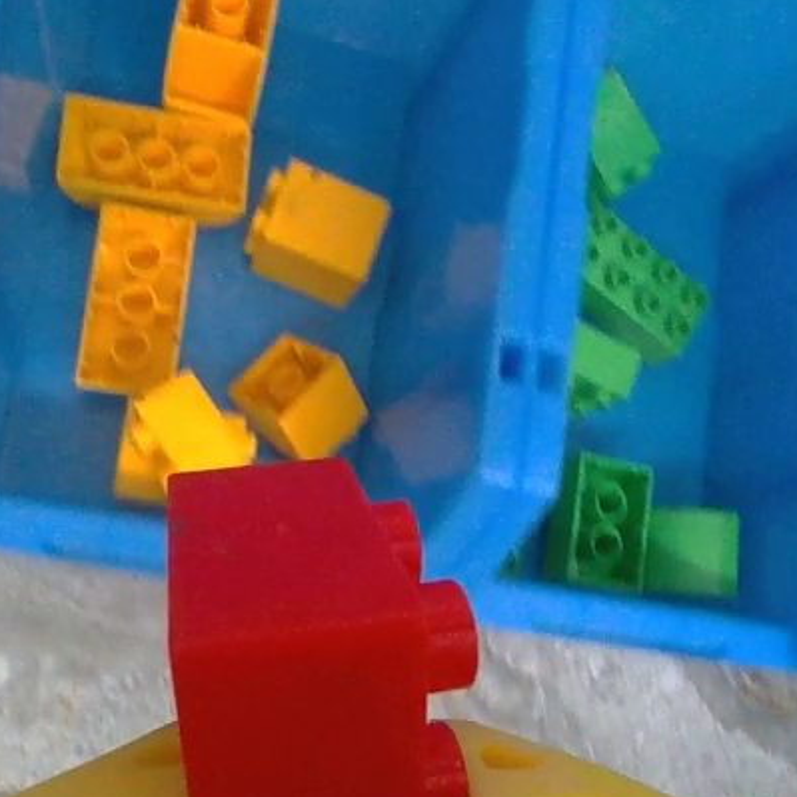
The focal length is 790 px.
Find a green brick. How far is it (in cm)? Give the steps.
Pixel: (692, 558)
Opposite edges: (648, 553), (738, 553)
Size in the image = 738 - 648 = 90 px
Physical size ≈ 3.2 cm
Depth = focal length * physical size / size in the image = 790 * 3.2 / 90 = 28.1 cm
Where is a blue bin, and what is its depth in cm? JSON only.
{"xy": [794, 108], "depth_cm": 31.1}
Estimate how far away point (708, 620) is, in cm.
26.6
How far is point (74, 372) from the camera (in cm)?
27.8
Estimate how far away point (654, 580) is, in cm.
30.2
